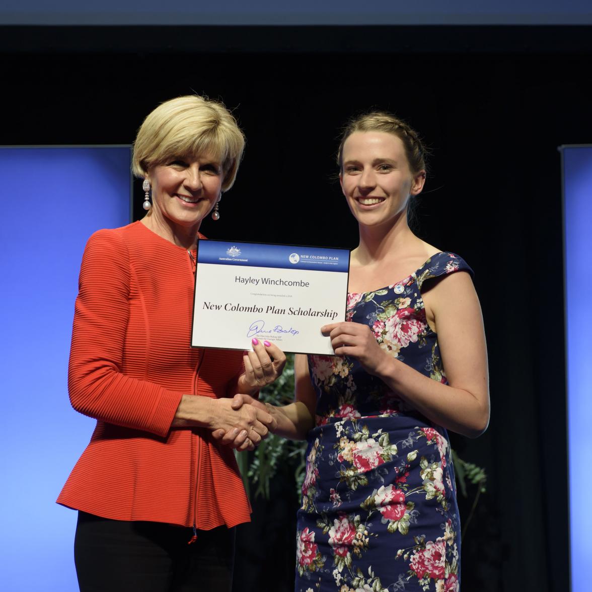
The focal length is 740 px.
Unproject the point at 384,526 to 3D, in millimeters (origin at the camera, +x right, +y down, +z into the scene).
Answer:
(193, 504, 1622)

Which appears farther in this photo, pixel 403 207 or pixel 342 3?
pixel 342 3

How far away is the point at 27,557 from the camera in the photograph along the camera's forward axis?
3479mm

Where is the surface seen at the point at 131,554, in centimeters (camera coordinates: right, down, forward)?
(-34, 54, 156)

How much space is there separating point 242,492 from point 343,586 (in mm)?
306

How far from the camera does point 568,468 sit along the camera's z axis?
3682 mm

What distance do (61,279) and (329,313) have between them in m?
2.31

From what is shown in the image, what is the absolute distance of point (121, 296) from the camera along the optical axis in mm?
1604

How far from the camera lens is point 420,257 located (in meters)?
1.79

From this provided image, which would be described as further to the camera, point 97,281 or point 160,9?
point 160,9

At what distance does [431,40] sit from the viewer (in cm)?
395

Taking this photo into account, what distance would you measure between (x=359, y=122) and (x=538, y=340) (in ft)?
8.26

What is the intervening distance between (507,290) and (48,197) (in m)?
2.43

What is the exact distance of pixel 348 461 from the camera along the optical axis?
1.68m

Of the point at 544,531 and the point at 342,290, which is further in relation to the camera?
the point at 544,531

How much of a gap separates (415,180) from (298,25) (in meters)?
2.24

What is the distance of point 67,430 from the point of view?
353cm

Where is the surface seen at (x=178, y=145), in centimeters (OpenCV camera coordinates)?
(-27, -34, 169)

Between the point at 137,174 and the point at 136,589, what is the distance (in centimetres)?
95

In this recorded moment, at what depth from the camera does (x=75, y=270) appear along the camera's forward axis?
11.9 feet

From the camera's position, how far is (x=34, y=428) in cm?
353
